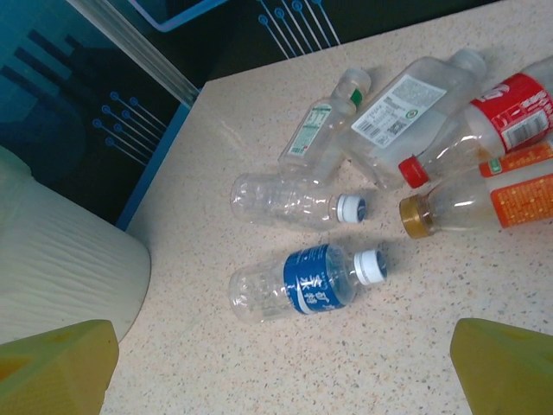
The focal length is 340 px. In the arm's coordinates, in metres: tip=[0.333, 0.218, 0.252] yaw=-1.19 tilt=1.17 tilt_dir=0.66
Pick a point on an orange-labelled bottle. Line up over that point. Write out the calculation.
Orange-labelled bottle: at (501, 195)
Where the gripper would land: (453, 410)
Offset right in the picture ~ 0.084 m
Offset up in the picture ~ 0.132 m
Picture right, in the arm's axes = (cos(yaw), sin(yaw)) = (cos(-1.19), sin(-1.19)) = (0.372, -0.928)
Picture up, in the arm's axes = (-sin(yaw), cos(yaw)) = (0.928, 0.372)
Move = offset right * picture right + offset up * picture up = 0.084 * (0.372, -0.928) + 0.132 * (0.928, 0.372) = (0.154, -0.029) m
Target = tip + move = (0.333, 0.218) + (0.154, -0.029) = (0.487, 0.189) m
Length of the move = sqrt(0.154**2 + (-0.029)**2) = 0.157 m
Lined up to begin with (within 0.02 m)? 0.157 >= 0.02, so no
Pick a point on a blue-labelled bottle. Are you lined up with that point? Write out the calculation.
Blue-labelled bottle: at (302, 284)
Where the gripper would land: (453, 410)
Offset right in the picture ~ -0.090 m
Offset up in the picture ~ 0.103 m
Picture right, in the arm's axes = (cos(yaw), sin(yaw)) = (cos(-1.19), sin(-1.19)) = (0.372, -0.928)
Picture up, in the arm's axes = (-sin(yaw), cos(yaw)) = (0.928, 0.372)
Move = offset right * picture right + offset up * picture up = -0.090 * (0.372, -0.928) + 0.103 * (0.928, 0.372) = (0.062, 0.122) m
Target = tip + move = (0.333, 0.218) + (0.062, 0.122) = (0.395, 0.340) m
Length of the move = sqrt(0.062**2 + 0.122**2) = 0.137 m
Lined up (within 0.02 m)? 0.137 >= 0.02, so no
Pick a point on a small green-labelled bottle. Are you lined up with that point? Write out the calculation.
Small green-labelled bottle: at (320, 130)
Where the gripper would land: (453, 410)
Offset right in the picture ~ -0.054 m
Offset up in the picture ~ 0.288 m
Picture right, in the arm's axes = (cos(yaw), sin(yaw)) = (cos(-1.19), sin(-1.19)) = (0.372, -0.928)
Picture up, in the arm's axes = (-sin(yaw), cos(yaw)) = (0.928, 0.372)
Move = offset right * picture right + offset up * picture up = -0.054 * (0.372, -0.928) + 0.288 * (0.928, 0.372) = (0.247, 0.157) m
Target = tip + move = (0.333, 0.218) + (0.247, 0.157) = (0.580, 0.375) m
Length of the move = sqrt(0.247**2 + 0.157**2) = 0.293 m
Lined up (within 0.02 m)? 0.293 >= 0.02, so no
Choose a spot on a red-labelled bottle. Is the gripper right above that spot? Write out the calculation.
Red-labelled bottle: at (510, 112)
Where the gripper would land: (453, 410)
Offset right in the picture ~ 0.116 m
Offset up in the picture ~ 0.203 m
Picture right, in the arm's axes = (cos(yaw), sin(yaw)) = (cos(-1.19), sin(-1.19)) = (0.372, -0.928)
Picture up, in the arm's axes = (-sin(yaw), cos(yaw)) = (0.928, 0.372)
Move = offset right * picture right + offset up * picture up = 0.116 * (0.372, -0.928) + 0.203 * (0.928, 0.372) = (0.232, -0.032) m
Target = tip + move = (0.333, 0.218) + (0.232, -0.032) = (0.565, 0.186) m
Length of the move = sqrt(0.232**2 + (-0.032)**2) = 0.234 m
Lined up (within 0.02 m)? 0.234 >= 0.02, so no
